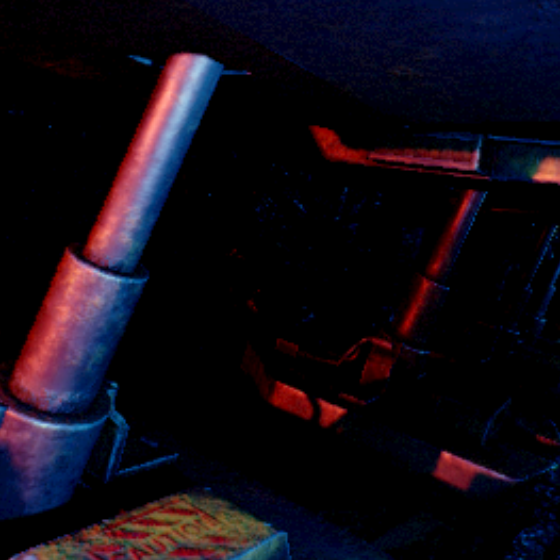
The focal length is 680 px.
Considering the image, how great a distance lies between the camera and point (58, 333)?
2.16 meters

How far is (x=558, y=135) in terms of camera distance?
134 inches

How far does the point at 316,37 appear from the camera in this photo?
5.38 ft

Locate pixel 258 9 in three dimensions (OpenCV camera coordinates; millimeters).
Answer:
(-46, -625, 1491)

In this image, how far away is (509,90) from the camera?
193 cm

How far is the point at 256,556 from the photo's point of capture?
217 cm

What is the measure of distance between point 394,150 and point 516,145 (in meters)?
0.69

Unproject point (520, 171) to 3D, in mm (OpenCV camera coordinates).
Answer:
(1326, -610, 3559)

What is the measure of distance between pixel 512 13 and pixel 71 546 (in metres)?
1.70

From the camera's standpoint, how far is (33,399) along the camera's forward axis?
2.21 metres

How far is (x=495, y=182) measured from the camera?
374cm

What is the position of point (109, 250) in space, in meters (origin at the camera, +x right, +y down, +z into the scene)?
(-0.50, -0.11, 2.14)

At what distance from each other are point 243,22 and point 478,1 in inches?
22.6

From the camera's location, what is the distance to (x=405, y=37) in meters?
1.57

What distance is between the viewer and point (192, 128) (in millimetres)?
2083

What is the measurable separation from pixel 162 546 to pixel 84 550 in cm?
21
